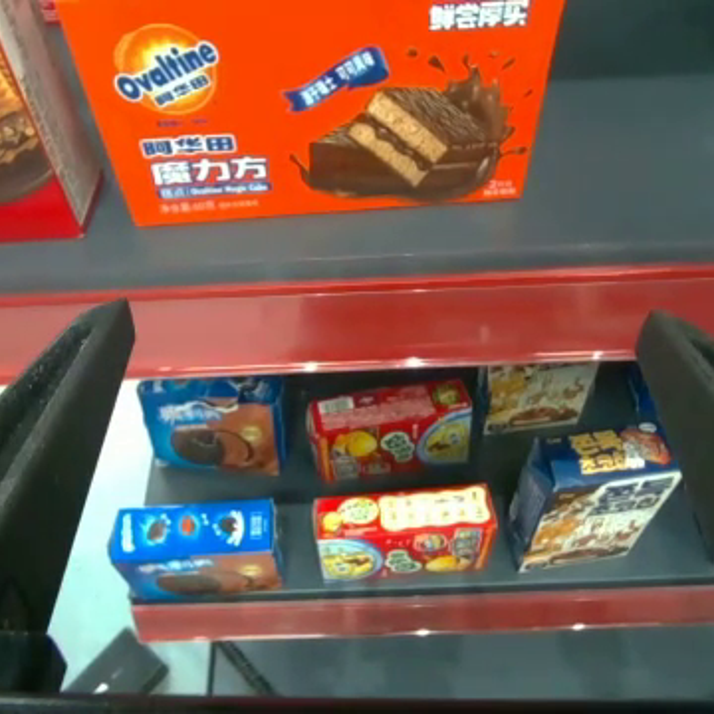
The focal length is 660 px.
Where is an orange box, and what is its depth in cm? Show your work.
Location: (282, 108)
Edge pixels: (94, 113), (538, 113)
Apparent span = 538 − 94 = 444 px
Physical span ≈ 16.3 cm
Distance from the camera = focal length × physical span ÷ apparent span = 660 × 16.3 ÷ 444 = 24.2 cm
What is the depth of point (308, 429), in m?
0.629
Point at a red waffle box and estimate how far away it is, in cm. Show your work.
Location: (393, 429)
Edge pixels: (313, 440), (470, 420)
Apparent span = √((470 − 313)² + (440 − 420)²) = 158 px
Physical span ≈ 14.0 cm
Distance from the camera = focal length × physical span ÷ apparent span = 660 × 14.0 ÷ 158 = 58.5 cm
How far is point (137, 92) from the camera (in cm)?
22.8
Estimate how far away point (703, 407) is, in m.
0.104
